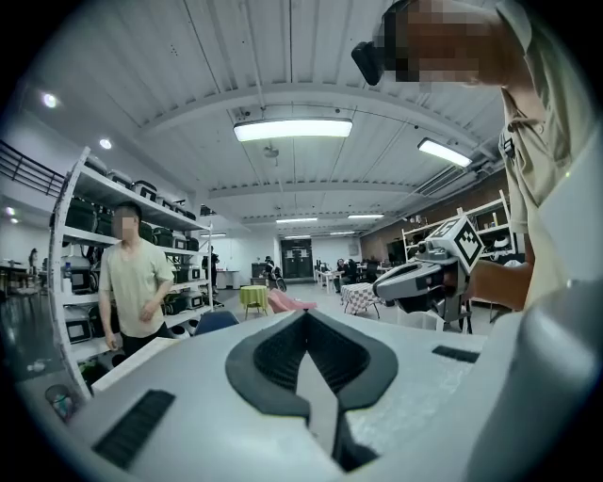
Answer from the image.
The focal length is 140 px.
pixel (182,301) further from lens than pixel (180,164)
no
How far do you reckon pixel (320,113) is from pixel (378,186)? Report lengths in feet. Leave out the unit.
7
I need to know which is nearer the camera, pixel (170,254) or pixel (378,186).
pixel (170,254)
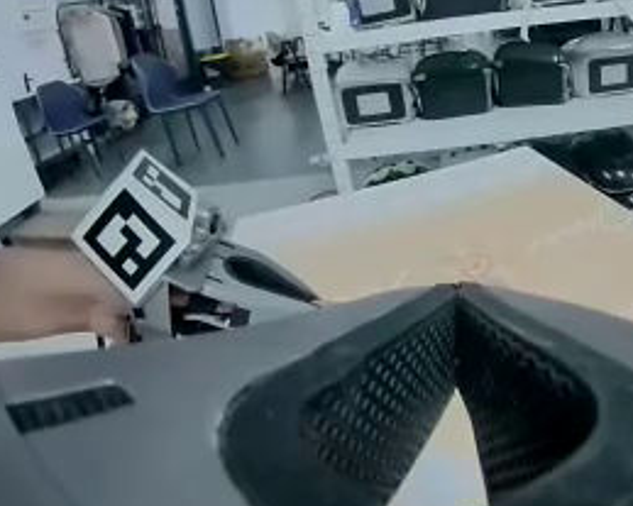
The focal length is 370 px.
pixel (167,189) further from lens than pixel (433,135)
no
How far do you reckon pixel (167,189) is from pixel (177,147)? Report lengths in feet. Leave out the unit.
10
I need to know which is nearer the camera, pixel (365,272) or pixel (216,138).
pixel (365,272)
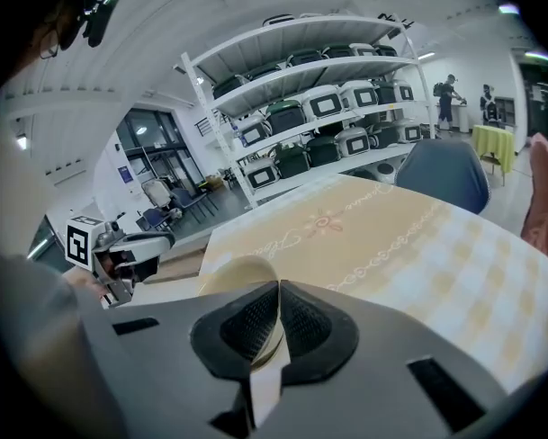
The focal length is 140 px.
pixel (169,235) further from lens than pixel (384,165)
no
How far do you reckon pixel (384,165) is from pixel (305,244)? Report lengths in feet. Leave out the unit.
5
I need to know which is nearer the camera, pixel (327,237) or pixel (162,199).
pixel (327,237)
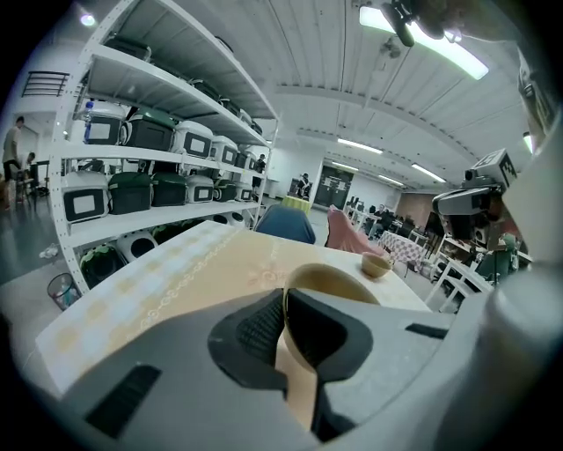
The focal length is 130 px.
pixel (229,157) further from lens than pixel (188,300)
yes
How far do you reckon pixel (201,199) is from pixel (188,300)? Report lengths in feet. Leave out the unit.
4
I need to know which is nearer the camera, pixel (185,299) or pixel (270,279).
pixel (185,299)
